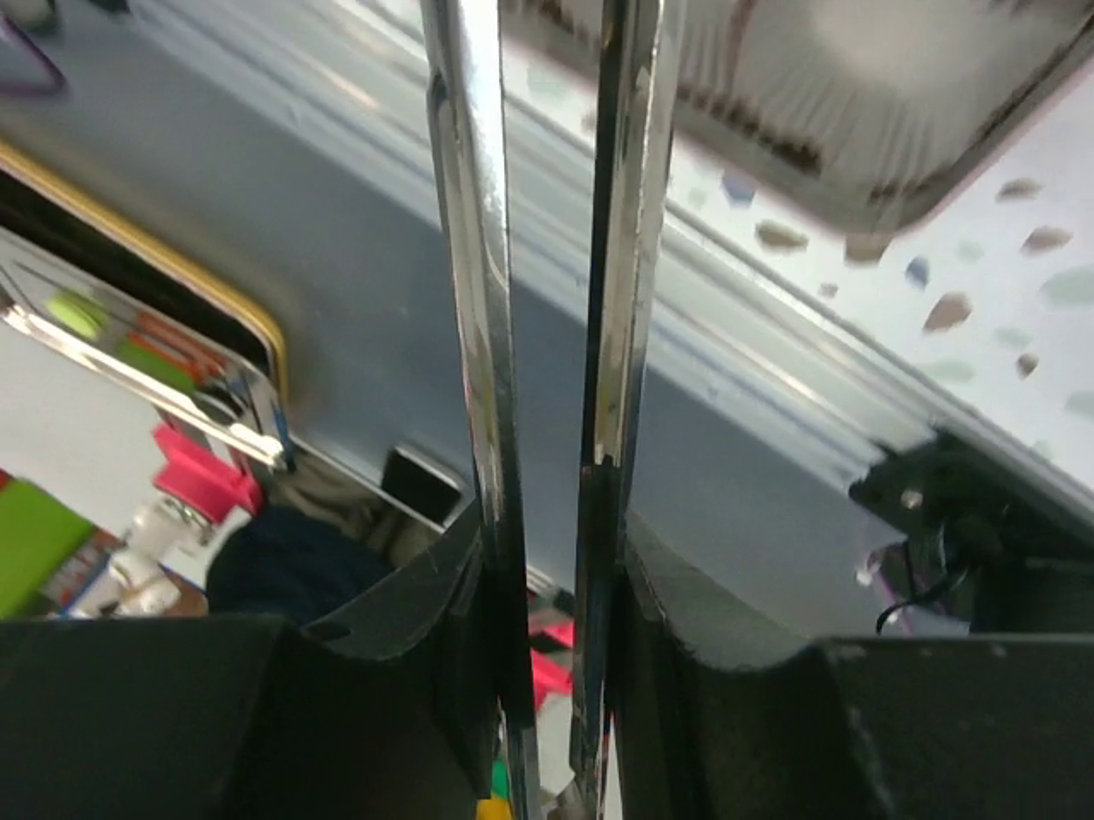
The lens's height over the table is 20.7 cm.
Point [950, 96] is 2.9 cm above the table.
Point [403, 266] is 0.0 cm above the table.
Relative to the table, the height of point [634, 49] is 14.6 cm.
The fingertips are 15.0 cm off the table.
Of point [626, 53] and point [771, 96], point [626, 53] is higher.
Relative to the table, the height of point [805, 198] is 3.5 cm.
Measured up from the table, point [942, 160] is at 3.1 cm.
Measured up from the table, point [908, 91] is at 2.8 cm.
